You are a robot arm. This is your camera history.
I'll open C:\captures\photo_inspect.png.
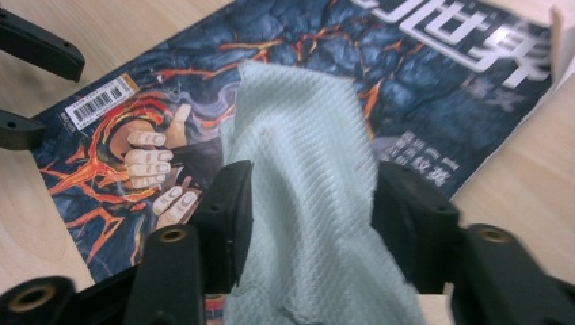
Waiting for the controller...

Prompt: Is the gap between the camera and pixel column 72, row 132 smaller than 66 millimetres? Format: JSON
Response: {"estimate": false}

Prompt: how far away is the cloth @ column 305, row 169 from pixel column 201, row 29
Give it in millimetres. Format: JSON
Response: {"estimate_mm": 136}

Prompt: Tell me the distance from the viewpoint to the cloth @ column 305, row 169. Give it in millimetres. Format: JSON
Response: {"estimate_mm": 125}

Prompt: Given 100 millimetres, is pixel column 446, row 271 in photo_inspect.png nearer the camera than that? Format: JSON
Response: {"estimate": true}

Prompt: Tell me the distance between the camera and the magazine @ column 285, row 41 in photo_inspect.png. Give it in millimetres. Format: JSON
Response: {"estimate_mm": 188}

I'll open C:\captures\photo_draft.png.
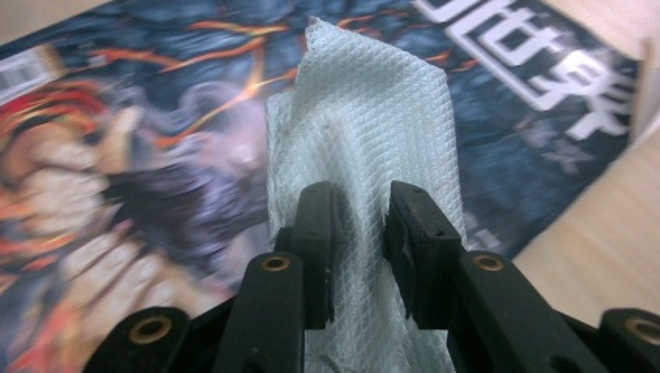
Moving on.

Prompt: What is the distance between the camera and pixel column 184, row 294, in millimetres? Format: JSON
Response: {"estimate_mm": 107}

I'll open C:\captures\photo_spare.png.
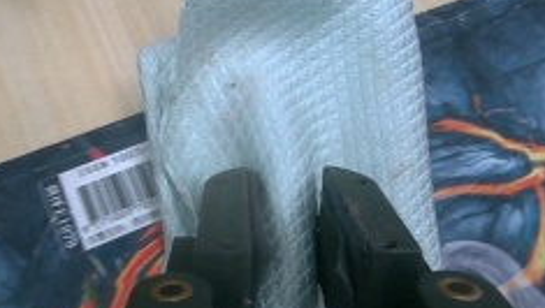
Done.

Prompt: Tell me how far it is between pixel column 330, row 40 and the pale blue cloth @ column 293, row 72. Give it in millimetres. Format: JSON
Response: {"estimate_mm": 12}

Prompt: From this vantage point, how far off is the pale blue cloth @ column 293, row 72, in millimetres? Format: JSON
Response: {"estimate_mm": 103}

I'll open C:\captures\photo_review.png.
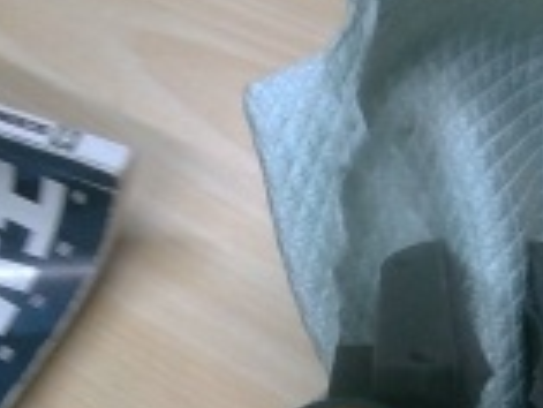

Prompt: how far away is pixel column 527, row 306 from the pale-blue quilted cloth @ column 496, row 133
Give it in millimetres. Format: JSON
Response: {"estimate_mm": 27}

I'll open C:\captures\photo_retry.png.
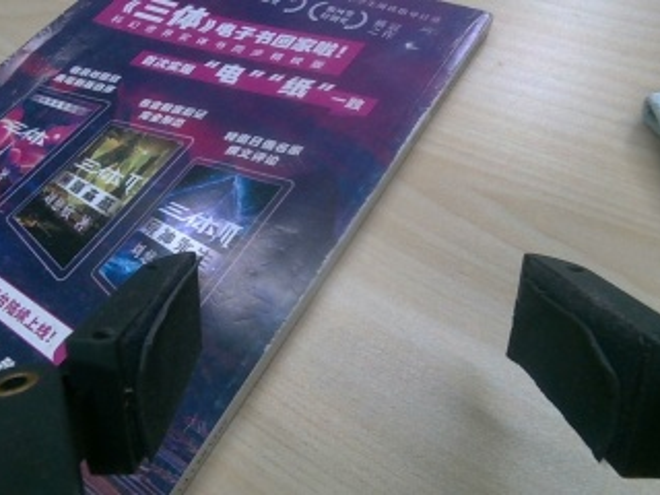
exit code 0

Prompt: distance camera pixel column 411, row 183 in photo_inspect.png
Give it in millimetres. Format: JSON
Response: {"estimate_mm": 81}

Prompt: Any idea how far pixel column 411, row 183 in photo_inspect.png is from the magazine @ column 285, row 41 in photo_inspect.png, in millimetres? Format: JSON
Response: {"estimate_mm": 140}

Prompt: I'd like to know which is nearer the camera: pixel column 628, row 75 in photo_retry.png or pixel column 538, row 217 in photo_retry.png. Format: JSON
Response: {"estimate": "pixel column 538, row 217 in photo_retry.png"}

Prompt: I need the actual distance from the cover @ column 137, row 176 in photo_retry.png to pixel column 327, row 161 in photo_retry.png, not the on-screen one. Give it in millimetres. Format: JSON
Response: {"estimate_mm": 72}

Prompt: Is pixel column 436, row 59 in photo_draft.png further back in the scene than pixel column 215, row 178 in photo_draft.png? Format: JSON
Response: {"estimate": true}

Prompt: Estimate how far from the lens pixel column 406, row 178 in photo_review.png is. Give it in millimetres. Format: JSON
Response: {"estimate_mm": 111}

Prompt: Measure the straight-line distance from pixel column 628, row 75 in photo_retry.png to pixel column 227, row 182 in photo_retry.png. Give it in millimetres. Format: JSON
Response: {"estimate_mm": 166}

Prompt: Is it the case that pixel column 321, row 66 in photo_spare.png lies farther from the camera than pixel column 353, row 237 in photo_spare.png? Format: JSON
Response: {"estimate": true}

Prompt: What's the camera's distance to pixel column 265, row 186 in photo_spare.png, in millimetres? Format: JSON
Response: {"estimate_mm": 95}

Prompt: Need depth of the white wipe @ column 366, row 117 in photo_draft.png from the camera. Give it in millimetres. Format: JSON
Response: {"estimate_mm": 109}

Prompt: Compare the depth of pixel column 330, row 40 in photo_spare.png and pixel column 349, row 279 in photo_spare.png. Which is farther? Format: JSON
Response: {"estimate": "pixel column 330, row 40 in photo_spare.png"}

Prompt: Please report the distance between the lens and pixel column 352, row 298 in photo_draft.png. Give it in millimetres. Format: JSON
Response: {"estimate_mm": 90}

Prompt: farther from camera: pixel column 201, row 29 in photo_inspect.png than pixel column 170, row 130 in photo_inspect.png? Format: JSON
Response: {"estimate": true}

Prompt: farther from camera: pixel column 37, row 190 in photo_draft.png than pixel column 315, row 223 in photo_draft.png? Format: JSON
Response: {"estimate": true}

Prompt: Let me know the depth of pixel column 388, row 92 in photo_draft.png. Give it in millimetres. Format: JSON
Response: {"estimate_mm": 112}

